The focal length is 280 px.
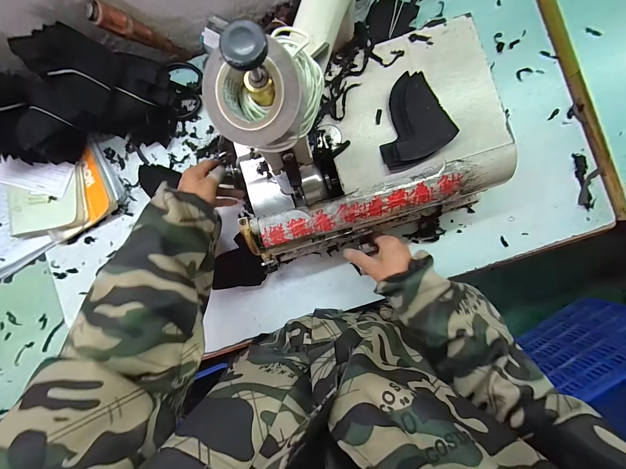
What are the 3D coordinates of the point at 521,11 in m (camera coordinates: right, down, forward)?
(0.369, -0.395, 0.490)

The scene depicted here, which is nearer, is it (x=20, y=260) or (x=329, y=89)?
(x=329, y=89)

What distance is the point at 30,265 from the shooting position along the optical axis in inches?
21.09

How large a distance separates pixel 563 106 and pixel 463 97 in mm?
293

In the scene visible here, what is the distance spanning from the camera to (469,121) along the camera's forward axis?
1.151 feet

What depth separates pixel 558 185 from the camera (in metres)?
0.483

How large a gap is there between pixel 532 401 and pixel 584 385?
0.951 metres

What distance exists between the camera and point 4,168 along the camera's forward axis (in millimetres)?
498

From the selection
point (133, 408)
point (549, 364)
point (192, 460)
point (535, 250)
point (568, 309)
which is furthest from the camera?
point (568, 309)

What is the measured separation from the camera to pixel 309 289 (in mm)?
501

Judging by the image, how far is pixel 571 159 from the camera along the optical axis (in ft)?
1.588

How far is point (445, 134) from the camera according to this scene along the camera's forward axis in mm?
338

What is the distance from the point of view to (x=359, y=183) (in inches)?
14.01

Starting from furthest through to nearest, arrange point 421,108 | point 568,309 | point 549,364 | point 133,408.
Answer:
point 568,309 → point 549,364 → point 421,108 → point 133,408

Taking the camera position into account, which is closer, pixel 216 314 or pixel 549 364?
pixel 216 314

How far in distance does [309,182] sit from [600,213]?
51.5cm

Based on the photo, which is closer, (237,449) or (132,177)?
(237,449)

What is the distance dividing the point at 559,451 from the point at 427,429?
14.0cm

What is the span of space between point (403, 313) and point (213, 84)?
32.5 cm

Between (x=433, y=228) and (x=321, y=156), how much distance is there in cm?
26.1

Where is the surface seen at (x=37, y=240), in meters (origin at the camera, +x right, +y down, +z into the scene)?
(-0.528, 0.011, 0.527)

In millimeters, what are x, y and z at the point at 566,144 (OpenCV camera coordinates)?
(444, -157, 485)

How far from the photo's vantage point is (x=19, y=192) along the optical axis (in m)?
0.489
